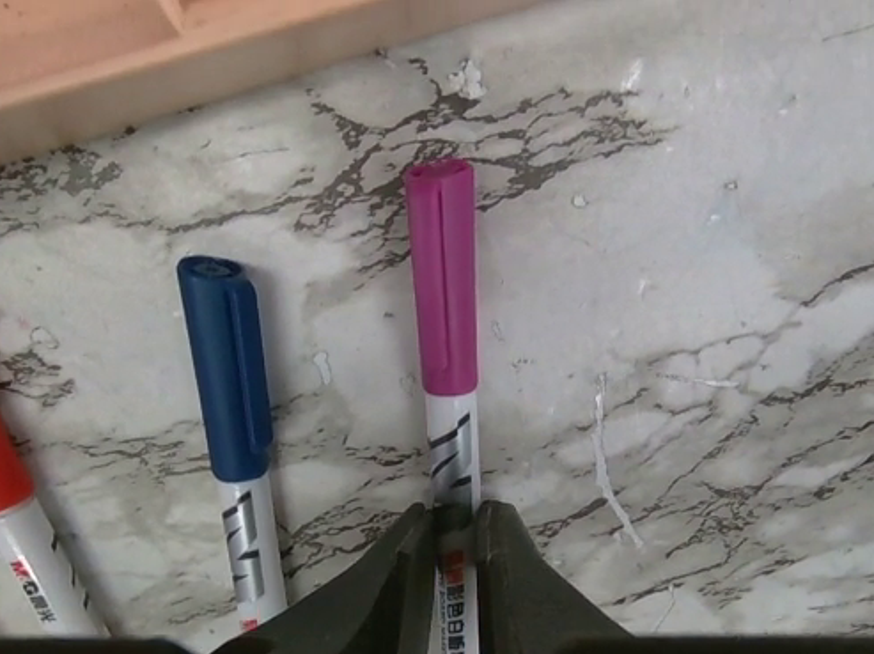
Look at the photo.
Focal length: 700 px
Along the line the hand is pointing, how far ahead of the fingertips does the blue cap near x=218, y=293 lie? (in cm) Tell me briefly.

1.5 cm more.

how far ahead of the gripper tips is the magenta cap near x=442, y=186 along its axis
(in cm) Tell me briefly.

2.3 cm.

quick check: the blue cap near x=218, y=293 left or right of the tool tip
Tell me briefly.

Going by the photo, left.

